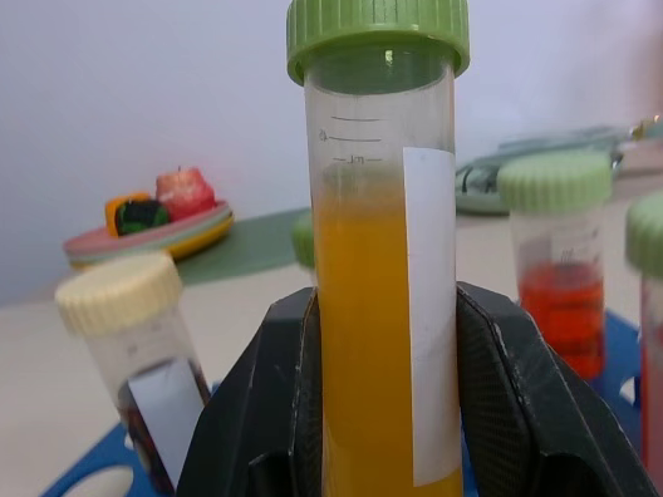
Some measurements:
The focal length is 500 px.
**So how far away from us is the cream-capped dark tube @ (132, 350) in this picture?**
150 millimetres.

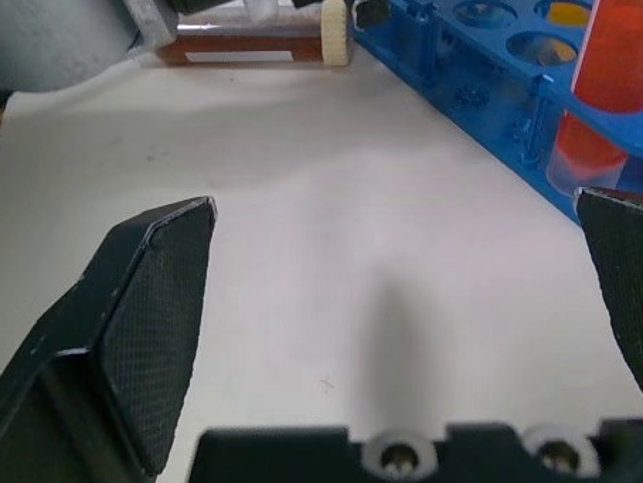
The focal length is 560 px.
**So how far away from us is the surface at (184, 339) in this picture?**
87 millimetres.

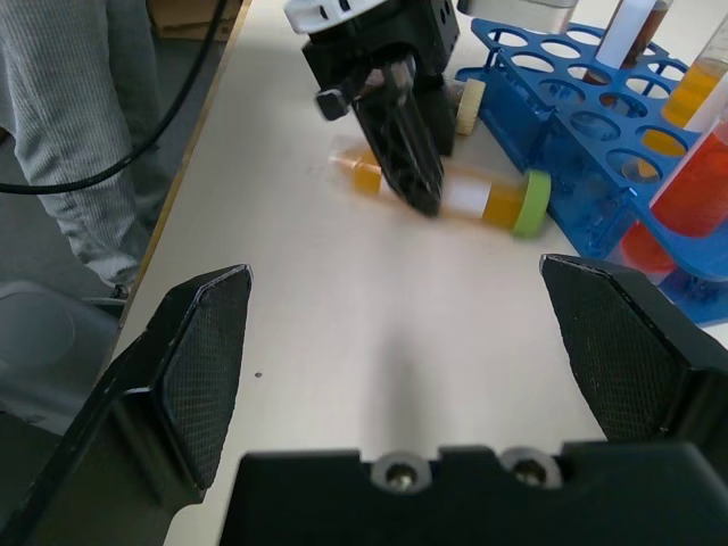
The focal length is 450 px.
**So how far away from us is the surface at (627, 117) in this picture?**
250 millimetres.

